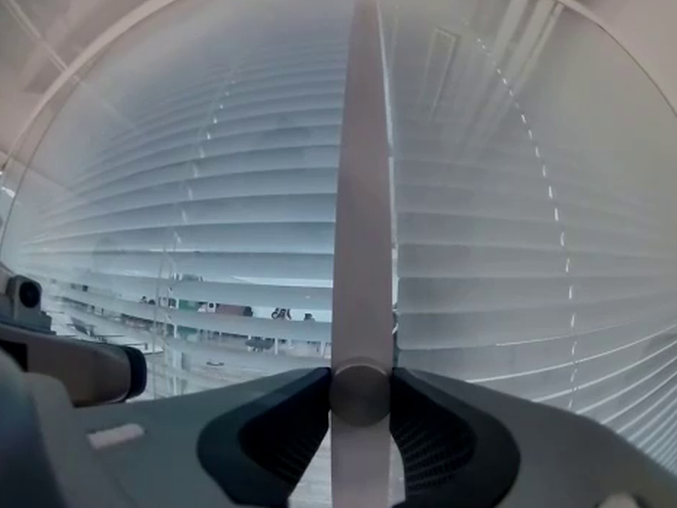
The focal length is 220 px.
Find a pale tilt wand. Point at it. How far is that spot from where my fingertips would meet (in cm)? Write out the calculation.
Where the fingertips would meet: pixel (345, 367), depth ≈ 10.7 cm
Pale tilt wand: pixel (361, 257), depth ≈ 10.8 cm
Ahead = object depth - fingertip depth = 10.8 - 10.7 = 0.1 cm
Right of the fingertips ≈ 0.8 cm
Down from the fingertips ≈ -5.6 cm
Total distance = √(ahead² + right² + down²) = √(0.1² + 0.8² + (-5.6)²) = 5.7 cm
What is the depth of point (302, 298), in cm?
15.7
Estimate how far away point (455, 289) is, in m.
0.15
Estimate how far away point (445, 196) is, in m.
0.17
